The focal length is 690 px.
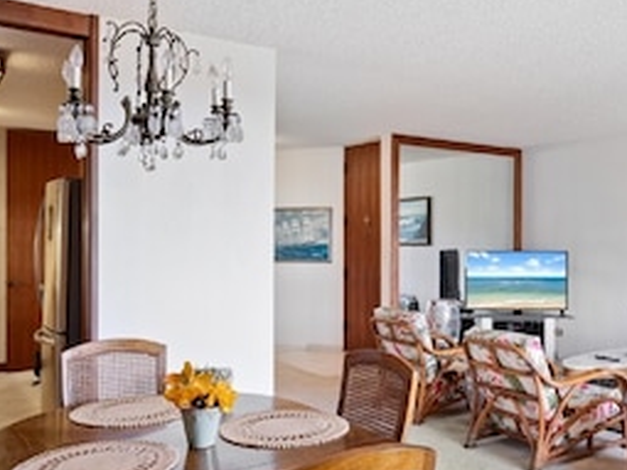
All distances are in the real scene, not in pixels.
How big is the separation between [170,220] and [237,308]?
62 cm

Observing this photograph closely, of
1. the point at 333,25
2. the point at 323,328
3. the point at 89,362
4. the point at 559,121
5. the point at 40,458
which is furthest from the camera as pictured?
the point at 323,328

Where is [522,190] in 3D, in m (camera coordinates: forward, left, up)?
(7.49, -2.36, 0.49)

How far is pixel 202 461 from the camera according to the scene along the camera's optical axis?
1898mm

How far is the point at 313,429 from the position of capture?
2.13 meters

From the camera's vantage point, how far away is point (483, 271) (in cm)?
637

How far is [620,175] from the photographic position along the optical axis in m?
6.42

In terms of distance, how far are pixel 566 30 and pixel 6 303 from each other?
6.06m

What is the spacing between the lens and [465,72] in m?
4.39

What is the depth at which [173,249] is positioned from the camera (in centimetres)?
383

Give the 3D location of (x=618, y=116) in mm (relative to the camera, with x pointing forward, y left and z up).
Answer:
(5629, -2612, 1005)

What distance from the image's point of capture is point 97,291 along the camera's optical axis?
363 cm

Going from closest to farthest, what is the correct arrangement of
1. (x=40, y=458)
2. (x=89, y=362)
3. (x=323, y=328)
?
(x=40, y=458), (x=89, y=362), (x=323, y=328)

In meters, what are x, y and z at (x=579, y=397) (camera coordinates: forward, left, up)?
(3.89, -1.58, -0.96)

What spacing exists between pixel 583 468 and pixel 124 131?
10.3 feet

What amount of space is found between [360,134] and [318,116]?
0.93 meters

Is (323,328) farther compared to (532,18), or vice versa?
(323,328)

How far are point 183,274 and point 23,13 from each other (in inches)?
57.4

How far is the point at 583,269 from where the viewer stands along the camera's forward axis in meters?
6.78

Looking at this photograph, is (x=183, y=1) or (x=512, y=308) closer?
(x=183, y=1)

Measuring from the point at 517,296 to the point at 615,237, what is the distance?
3.89 feet

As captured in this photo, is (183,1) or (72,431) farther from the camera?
(183,1)

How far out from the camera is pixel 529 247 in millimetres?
7387
